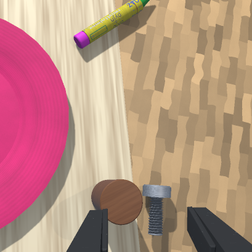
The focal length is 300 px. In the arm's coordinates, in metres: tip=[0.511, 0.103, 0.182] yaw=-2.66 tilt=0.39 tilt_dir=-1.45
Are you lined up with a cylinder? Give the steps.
Cylinder: pixel (118, 200)
Spot straight below the gripper: (111, 202)
Gap right in the picture ≈ 0.006 m
Gap up in the picture ≈ 0.001 m
Picture right, in the arm's axes = (cos(yaw), sin(yaw)) = (cos(-2.66), sin(-2.66)) = (-0.886, -0.463)
Picture up, in the arm's axes = (-sin(yaw), cos(yaw)) = (0.463, -0.886)
Move = gap right × picture right + gap up × picture up = 0.006 × (-0.886, -0.463) + 0.001 × (0.463, -0.886) = (-0.005, -0.004) m
Target = tip + move = (0.511, 0.103) + (-0.005, -0.004) = (0.506, 0.099) m
Distance to move = √((-0.005)² + (-0.004)²) = 0.006 m
Lined up (within 0.02 m)? 0.006 < 0.02, so yes
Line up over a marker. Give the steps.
Marker: pixel (111, 21)
Spot straight below the gripper: (111, 202)
Gap right in the picture ≈ 0.012 m
Gap up in the picture ≈ 0.202 m
Picture right, in the arm's axes = (cos(yaw), sin(yaw)) = (cos(-2.66), sin(-2.66)) = (-0.886, -0.463)
Picture up, in the arm's axes = (-sin(yaw), cos(yaw)) = (0.463, -0.886)
Move = gap right × picture right + gap up × picture up = 0.012 × (-0.886, -0.463) + 0.202 × (0.463, -0.886) = (0.083, -0.185) m
Target = tip + move = (0.511, 0.103) + (0.083, -0.185) = (0.594, -0.082) m
Distance to move = √(0.083² + (-0.185)²) = 0.203 m
Lined up before moving (within 0.02 m)? 0.203 ≥ 0.02, so no
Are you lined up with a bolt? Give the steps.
Bolt: pixel (156, 206)
Spot straight below the gripper: (111, 202)
Gap right in the picture ≈ 0.057 m
Gap up in the picture ≈ -0.010 m
Picture right, in the arm's axes = (cos(yaw), sin(yaw)) = (cos(-2.66), sin(-2.66)) = (-0.886, -0.463)
Picture up, in the arm's axes = (-sin(yaw), cos(yaw)) = (0.463, -0.886)
Move = gap right × picture right + gap up × picture up = 0.057 × (-0.886, -0.463) + (-0.010) × (0.463, -0.886) = (-0.055, -0.018) m
Target = tip + move = (0.511, 0.103) + (-0.055, -0.018) = (0.456, 0.085) m
Distance to move = √((-0.055)² + (-0.018)²) = 0.058 m
Lined up (within 0.02 m)? 0.058 ≥ 0.02, so no
